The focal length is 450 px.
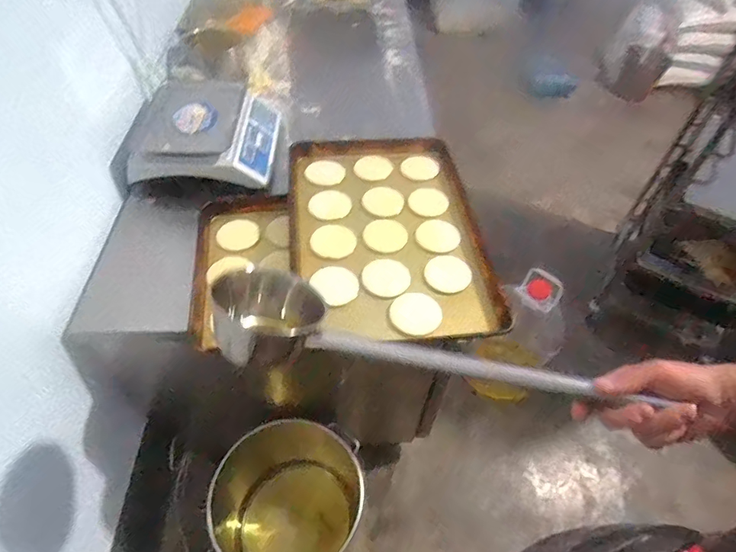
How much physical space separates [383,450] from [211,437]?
53.3cm

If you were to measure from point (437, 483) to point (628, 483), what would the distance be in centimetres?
62.8

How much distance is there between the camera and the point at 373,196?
1.042 m

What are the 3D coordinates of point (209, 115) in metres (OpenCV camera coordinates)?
(-0.411, -0.418, 1.173)

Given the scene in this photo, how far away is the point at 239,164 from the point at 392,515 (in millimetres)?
1133

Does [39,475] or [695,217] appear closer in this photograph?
[39,475]

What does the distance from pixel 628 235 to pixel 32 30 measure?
2.065 m

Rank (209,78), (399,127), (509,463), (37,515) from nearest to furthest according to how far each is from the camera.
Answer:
(37,515), (209,78), (509,463), (399,127)

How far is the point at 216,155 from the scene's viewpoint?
1.042 m

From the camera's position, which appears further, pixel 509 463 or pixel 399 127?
pixel 399 127

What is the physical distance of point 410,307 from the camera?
847mm

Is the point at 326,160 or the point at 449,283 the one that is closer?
the point at 449,283

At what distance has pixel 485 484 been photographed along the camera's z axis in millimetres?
1452

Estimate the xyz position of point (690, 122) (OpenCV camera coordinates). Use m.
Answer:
(1.242, -0.592, 1.698)

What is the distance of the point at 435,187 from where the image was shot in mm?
1084

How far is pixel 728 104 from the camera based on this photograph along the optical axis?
1.686 metres

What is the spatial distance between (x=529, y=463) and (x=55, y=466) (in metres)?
1.306

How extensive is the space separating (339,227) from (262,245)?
18.1 cm

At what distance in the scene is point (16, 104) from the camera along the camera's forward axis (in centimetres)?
92.9

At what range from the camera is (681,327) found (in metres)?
1.629

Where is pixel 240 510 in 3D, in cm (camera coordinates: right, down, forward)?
(-36.1, 66.6, 128.1)

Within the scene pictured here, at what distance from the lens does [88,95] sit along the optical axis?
1.054 m

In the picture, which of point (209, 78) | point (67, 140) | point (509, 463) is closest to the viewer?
point (67, 140)
